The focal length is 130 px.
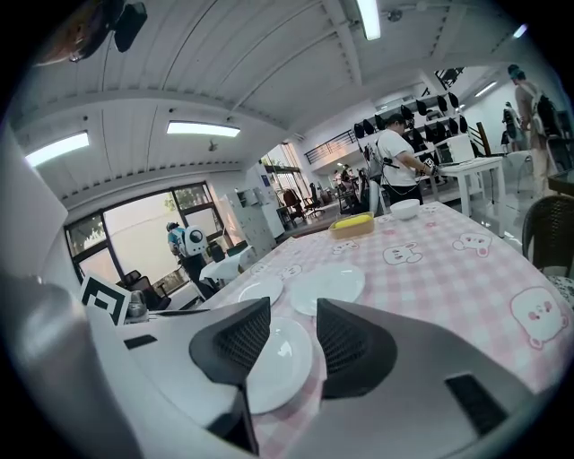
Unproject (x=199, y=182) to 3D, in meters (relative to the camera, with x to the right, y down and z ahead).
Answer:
(-2.409, -1.344, 3.090)

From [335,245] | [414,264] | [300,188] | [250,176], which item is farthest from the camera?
[300,188]

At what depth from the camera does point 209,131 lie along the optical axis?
1.63m

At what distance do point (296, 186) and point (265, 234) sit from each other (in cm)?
252.8

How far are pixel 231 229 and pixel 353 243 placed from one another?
3.32 metres

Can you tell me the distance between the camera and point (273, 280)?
372 millimetres

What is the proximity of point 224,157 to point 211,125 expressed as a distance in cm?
173.4

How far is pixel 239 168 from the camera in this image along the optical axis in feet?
12.39

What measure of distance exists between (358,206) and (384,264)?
2564 millimetres

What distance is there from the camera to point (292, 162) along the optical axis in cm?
497.9

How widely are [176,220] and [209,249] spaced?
85.39 inches

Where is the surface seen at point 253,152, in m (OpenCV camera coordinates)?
(-1.070, -2.338, 3.542)

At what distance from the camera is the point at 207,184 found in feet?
10.43

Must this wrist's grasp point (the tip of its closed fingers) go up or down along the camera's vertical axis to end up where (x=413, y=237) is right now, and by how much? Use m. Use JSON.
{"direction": "up", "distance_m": 0.042}

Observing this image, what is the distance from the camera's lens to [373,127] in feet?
5.42

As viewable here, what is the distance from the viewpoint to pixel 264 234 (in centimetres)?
361.3

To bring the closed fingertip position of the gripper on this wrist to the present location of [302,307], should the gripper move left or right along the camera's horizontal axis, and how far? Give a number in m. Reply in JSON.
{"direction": "right", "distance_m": 0.030}

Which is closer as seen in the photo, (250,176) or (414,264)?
(414,264)

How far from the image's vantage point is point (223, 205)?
3.11m

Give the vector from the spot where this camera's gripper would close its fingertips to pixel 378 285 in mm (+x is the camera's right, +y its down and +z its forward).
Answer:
(161, 39, 97)

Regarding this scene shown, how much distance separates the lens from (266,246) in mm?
3600

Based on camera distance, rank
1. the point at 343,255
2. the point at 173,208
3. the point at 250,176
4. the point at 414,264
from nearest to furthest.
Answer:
the point at 414,264 < the point at 343,255 < the point at 173,208 < the point at 250,176

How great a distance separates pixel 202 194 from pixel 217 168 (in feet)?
2.71

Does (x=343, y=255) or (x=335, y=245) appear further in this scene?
(x=335, y=245)

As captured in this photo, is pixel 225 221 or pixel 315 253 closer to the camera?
pixel 315 253

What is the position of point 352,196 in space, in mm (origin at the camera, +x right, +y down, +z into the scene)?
(1301, -748, 2606)

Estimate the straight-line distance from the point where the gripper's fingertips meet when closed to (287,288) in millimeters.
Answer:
236
